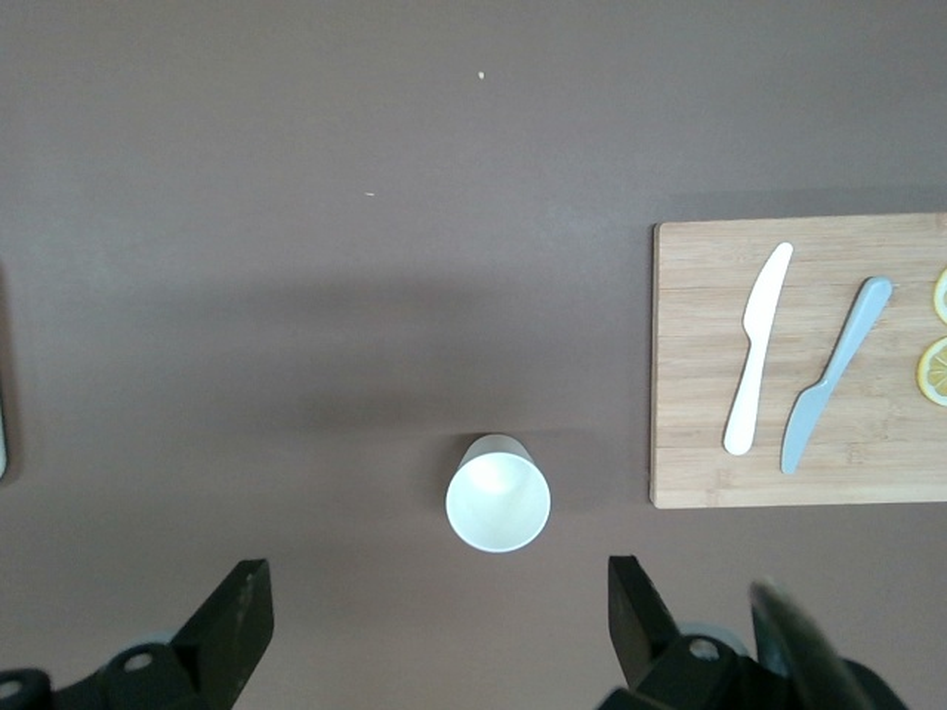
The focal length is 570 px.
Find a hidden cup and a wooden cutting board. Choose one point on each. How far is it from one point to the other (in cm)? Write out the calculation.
Hidden cup: pixel (497, 491), depth ≈ 47.9 cm
Wooden cutting board: pixel (876, 450), depth ≈ 47.4 cm
Gap in the image plane ≈ 31.8 cm
Depth gap = 47.9 - 47.4 = 0.5 cm
Distance = √(gap in the image plane² + depth gap²) = √(31.8² + 0.5²) = 31.8 cm
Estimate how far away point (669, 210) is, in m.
0.461
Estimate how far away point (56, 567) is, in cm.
51.7
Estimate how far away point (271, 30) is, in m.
0.444
